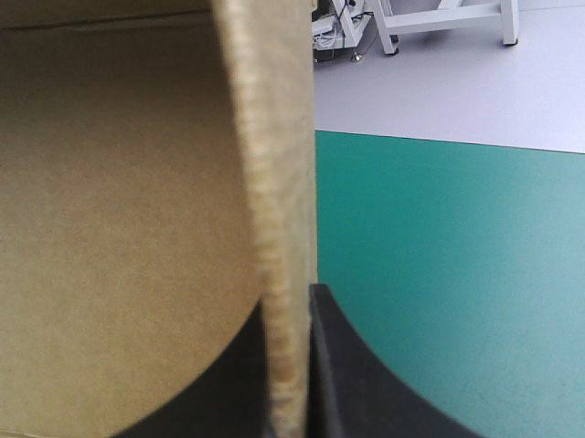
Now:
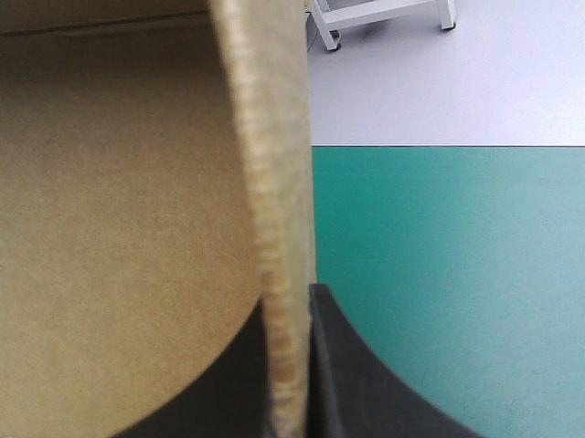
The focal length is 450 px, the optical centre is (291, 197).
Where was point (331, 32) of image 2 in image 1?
[391, 36]
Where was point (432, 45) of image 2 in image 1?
[492, 58]
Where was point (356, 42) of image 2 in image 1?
[414, 49]
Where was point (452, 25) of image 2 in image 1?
[515, 41]
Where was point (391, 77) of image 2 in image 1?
[447, 85]
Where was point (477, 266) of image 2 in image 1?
[538, 256]
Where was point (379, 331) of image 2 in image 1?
[439, 304]
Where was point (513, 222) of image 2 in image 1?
[576, 220]
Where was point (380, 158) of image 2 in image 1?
[449, 152]
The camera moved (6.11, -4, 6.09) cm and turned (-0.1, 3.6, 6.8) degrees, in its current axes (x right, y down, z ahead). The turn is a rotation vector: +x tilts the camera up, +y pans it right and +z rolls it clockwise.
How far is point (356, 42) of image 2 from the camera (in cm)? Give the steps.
In image 1: (414, 49)
Lens distortion: small
With the camera's turn undone = (414, 49) rotated by (0.1, -3.6, -6.8) degrees = (366, 38)
Shift in x = 366 − 356 = 10 px
Pixels from centre = 366 − 291 = 75 px
Depth = (focal length × move right − pixels from centre × move ahead) ÷ shift = (450 × 6.11 − 75 × 6.09) ÷ 10 = (2749.5 − 456.75) ÷ 10 = 2292.75 ÷ 10 = 229.3 cm
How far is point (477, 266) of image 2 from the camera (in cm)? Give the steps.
In image 1: (538, 256)
Lens distortion: small
With the camera's turn undone = (538, 256) rotated by (0.1, -3.6, -6.8) degrees = (507, 226)
Shift in y = 226 − 266 = -40 px
Pixels from centre = 226 − 197 = 29 px
Depth = (focal length × move down − pixels from centre × move ahead) ÷ shift = (450 × (-4) − 29 × 6.09) ÷ (-40) = (-1800 − 176.61) ÷ (-40) = -1976.61 ÷ (-40) = 49.4 cm
